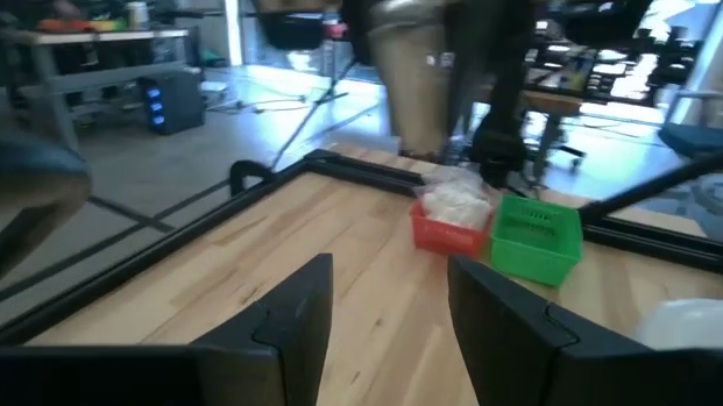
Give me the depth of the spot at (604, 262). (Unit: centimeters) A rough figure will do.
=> 56 cm
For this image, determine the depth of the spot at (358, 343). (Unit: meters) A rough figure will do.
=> 0.40 m
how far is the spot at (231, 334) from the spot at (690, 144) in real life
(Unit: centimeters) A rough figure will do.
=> 315 cm
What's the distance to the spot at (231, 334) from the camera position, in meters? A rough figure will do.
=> 0.06 m
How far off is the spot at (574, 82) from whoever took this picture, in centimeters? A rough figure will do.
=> 180 cm
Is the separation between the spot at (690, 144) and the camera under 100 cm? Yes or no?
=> no
